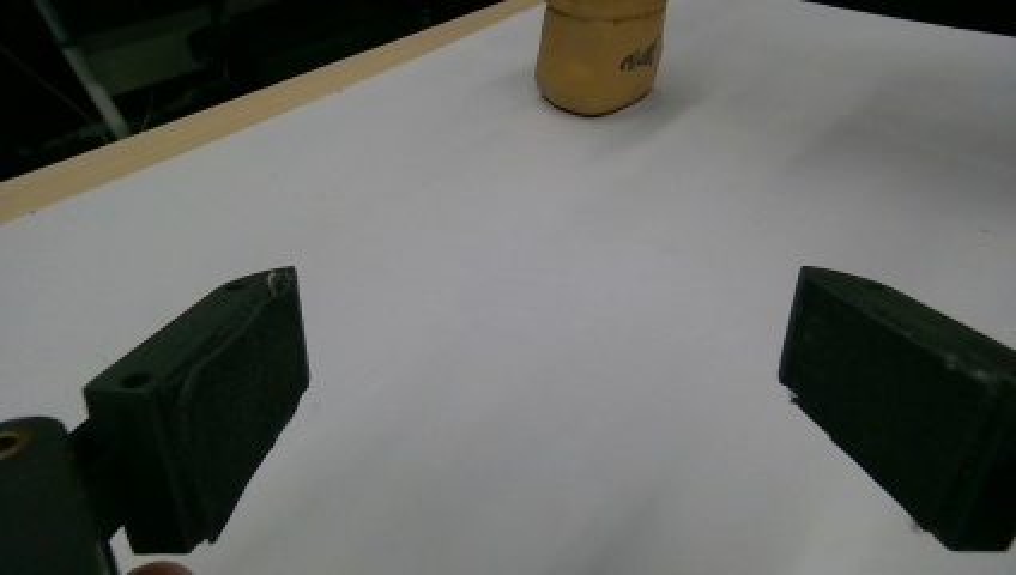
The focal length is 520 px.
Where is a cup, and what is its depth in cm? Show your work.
Position in the image: (600, 53)
Opposite edges: (537, 58), (660, 58)
Size in pixels = 660 - 537 = 123 px
Actual size: about 7.9 cm
Distance = focal length * actual size / size in pixels = 520 * 7.9 / 123 = 33.4 cm
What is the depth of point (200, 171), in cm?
31.3
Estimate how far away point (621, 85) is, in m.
0.33
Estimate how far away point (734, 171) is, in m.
0.29
